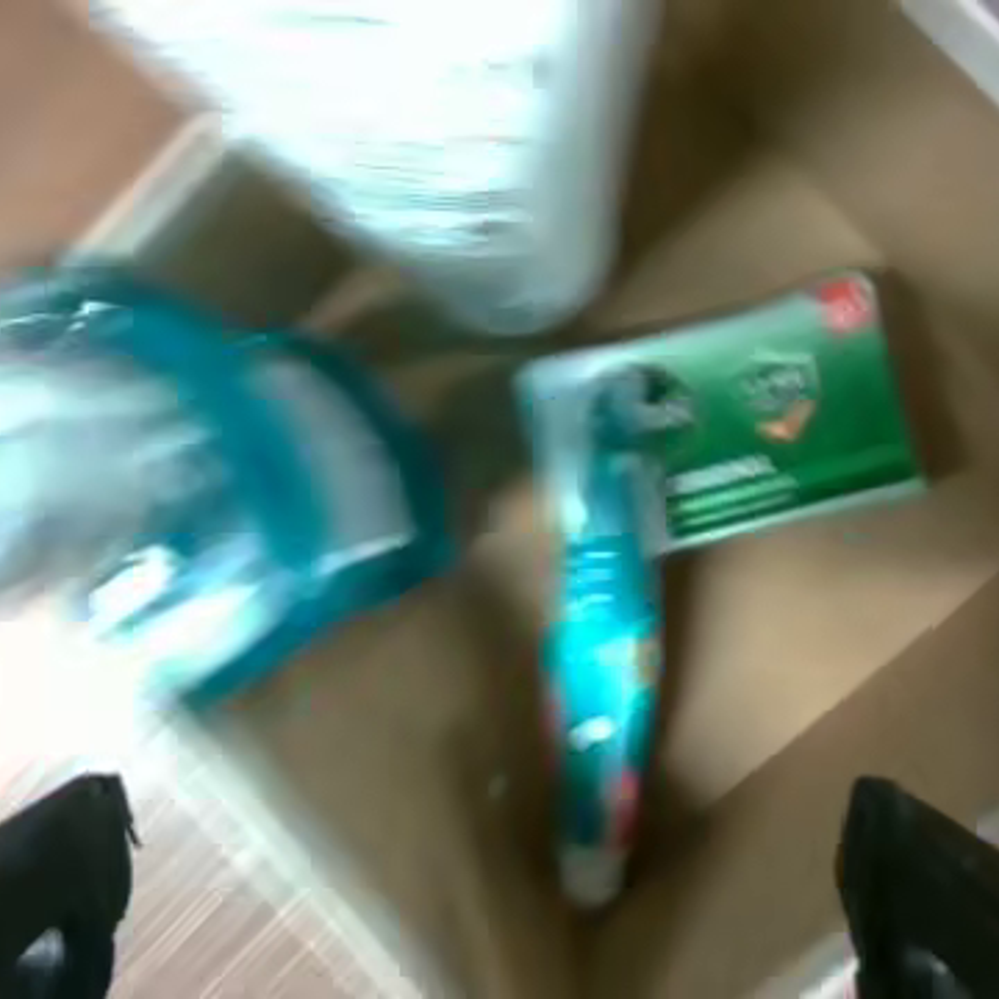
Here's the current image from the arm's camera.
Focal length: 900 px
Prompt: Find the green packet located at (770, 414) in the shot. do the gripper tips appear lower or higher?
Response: Lower

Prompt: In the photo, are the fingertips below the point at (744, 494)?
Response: Yes

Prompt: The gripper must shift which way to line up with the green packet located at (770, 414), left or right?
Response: Right

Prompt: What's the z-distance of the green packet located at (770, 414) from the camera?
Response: 0.221 m

